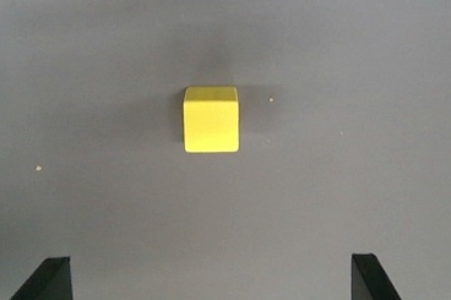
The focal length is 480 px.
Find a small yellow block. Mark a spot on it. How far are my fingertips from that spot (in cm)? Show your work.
Where the fingertips would meet: pixel (211, 263), depth ≈ 16.4 cm
Small yellow block: pixel (211, 108), depth ≈ 42.2 cm
Forward = object depth - fingertip depth = 42.2 - 16.4 = 25.8 cm
Right of the fingertips ≈ -1.7 cm
Down from the fingertips ≈ -4.5 cm
Distance = √(forward² + right² + down²) = √(25.8² + (-1.7)² + (-4.5)²) = 26.2 cm
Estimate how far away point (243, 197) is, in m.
0.50
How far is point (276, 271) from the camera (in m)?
0.53
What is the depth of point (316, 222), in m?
0.51
